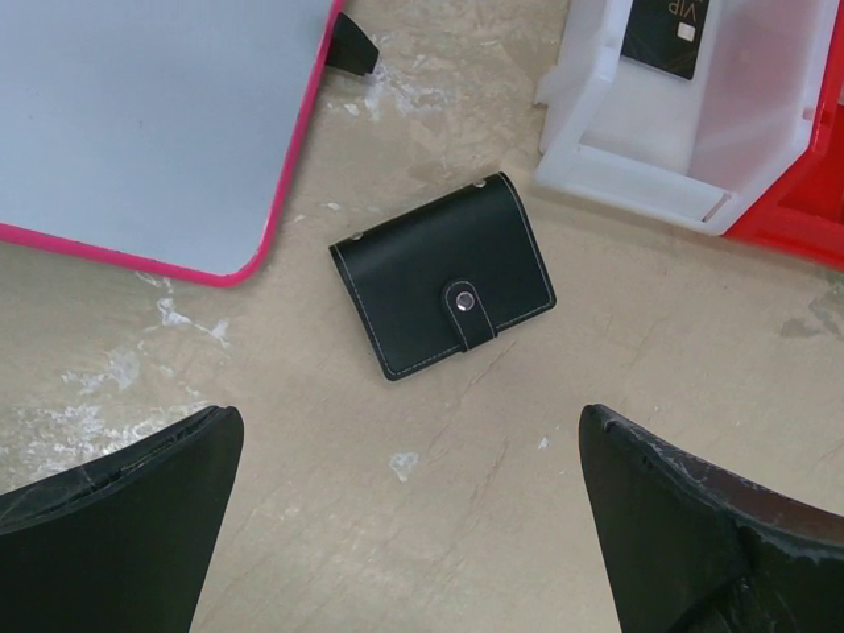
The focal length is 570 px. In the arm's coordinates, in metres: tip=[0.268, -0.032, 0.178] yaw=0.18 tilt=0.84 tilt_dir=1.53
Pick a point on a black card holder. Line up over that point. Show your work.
Black card holder: at (442, 271)
Where the gripper would land: (348, 362)
Gap right in the image ~ 0.047 m
Gap up in the image ~ 0.049 m
Image right, in the arm's axes = (cos(yaw), sin(yaw)) = (cos(0.18), sin(0.18)) = (0.984, 0.179)
Image up, in the arm's axes = (-sin(yaw), cos(yaw)) = (-0.179, 0.984)
Move = gap right * image right + gap up * image up = 0.047 * (0.984, 0.179) + 0.049 * (-0.179, 0.984) = (0.037, 0.057) m
Goal = tip + move = (0.268, -0.032) + (0.037, 0.057) = (0.305, 0.025) m
Distance to move = sqrt(0.037**2 + 0.057**2) = 0.068 m
Already lined up (within 0.02 m)? 0.068 >= 0.02, so no
